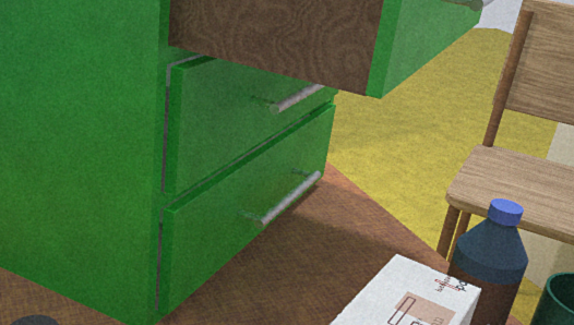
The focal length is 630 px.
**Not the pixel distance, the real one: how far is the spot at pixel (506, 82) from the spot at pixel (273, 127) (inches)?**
43.6 inches.

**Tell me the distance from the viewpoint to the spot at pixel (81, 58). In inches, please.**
20.6 inches.

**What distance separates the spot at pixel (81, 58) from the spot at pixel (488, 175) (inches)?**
47.7 inches.

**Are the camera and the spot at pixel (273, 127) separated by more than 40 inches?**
No.

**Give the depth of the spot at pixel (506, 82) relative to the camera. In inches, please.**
64.9 inches.

